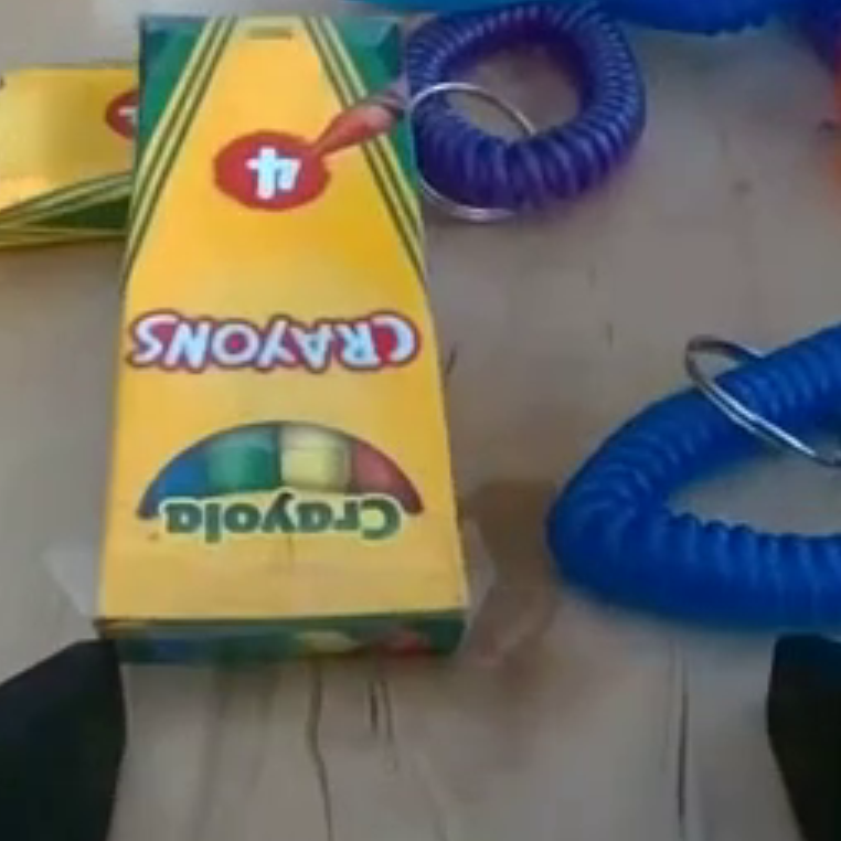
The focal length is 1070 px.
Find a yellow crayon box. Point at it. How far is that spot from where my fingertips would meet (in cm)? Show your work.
Where the fingertips would meet: pixel (472, 673), depth ≈ 10.9 cm
Yellow crayon box: pixel (283, 538), depth ≈ 10.9 cm
Forward = object depth - fingertip depth = 10.9 - 10.9 = 0.0 cm
Right of the fingertips ≈ -1.9 cm
Down from the fingertips ≈ -1.4 cm
Total distance = √(forward² + right² + down²) = √(0.0² + (-1.9)² + (-1.4)²) = 2.4 cm
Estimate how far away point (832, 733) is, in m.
0.094
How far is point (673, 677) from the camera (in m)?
0.115
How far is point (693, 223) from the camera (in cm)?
16.2
